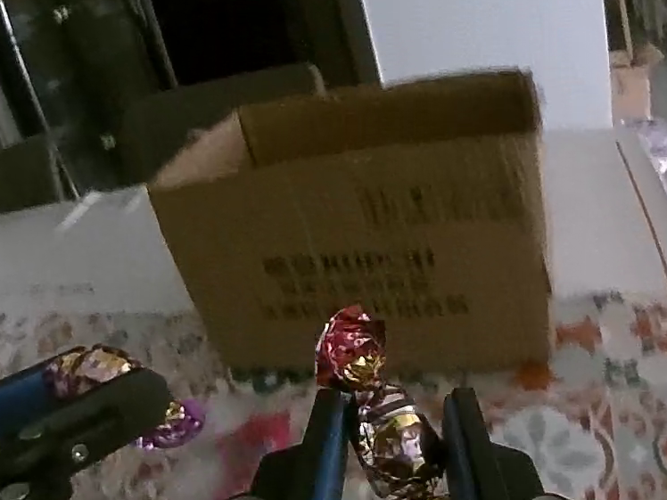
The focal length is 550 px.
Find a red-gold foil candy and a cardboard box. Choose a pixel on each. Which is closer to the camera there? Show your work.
Red-gold foil candy: at (353, 340), depth ≈ 12.6 cm
Cardboard box: at (403, 200), depth ≈ 27.7 cm
Compare the depths: 12.6 < 27.7
Closer to the camera: red-gold foil candy
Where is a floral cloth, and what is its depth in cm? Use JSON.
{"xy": [616, 424], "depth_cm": 28.6}
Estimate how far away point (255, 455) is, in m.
0.295
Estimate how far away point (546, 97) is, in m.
1.345
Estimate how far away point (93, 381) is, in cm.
14.5
